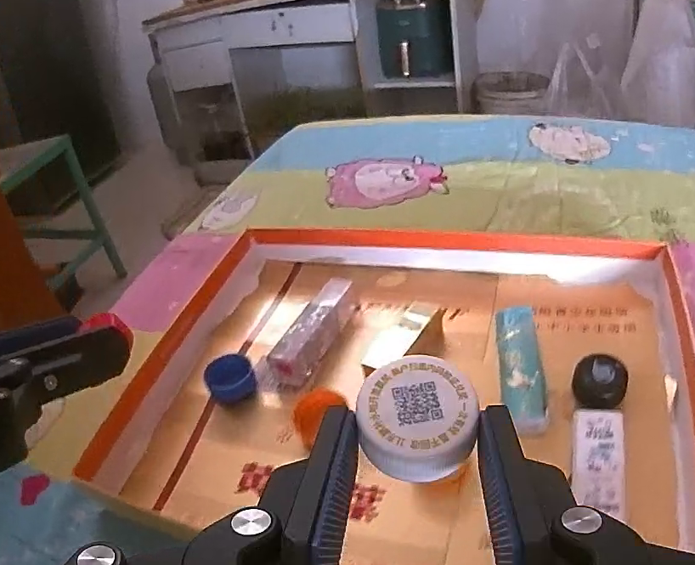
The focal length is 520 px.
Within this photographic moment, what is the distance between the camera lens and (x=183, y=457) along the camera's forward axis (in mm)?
272

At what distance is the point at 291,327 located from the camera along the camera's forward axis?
308 mm

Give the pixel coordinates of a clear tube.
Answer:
(308, 333)

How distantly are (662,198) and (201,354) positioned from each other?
38.9 cm

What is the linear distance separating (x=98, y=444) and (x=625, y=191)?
1.448 feet

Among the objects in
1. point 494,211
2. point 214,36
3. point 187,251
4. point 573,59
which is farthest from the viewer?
point 214,36

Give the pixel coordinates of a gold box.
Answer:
(402, 346)

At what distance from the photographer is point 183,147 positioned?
2.180 metres

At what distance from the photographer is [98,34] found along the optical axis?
2.445 m

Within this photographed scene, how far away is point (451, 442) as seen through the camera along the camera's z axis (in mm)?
111

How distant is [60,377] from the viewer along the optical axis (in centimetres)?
15.1

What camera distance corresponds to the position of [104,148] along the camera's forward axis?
2.659 m

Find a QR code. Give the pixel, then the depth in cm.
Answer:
[419, 415], 11.7 cm

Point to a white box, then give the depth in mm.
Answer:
(597, 456), 207 mm

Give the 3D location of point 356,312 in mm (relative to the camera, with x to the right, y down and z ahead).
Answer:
(6, 19, 339)

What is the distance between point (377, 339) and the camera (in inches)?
12.39

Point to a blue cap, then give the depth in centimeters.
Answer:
(229, 380), 29.3 centimeters

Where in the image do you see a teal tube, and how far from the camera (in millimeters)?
(521, 371), 252 millimeters

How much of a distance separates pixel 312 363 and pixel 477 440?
190 millimetres

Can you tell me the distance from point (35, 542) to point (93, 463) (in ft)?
0.228

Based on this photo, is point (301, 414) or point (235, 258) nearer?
point (301, 414)

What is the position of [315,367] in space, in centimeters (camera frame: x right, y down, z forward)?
(-1.9, 4.9, 30.2)

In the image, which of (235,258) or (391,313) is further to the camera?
(235,258)
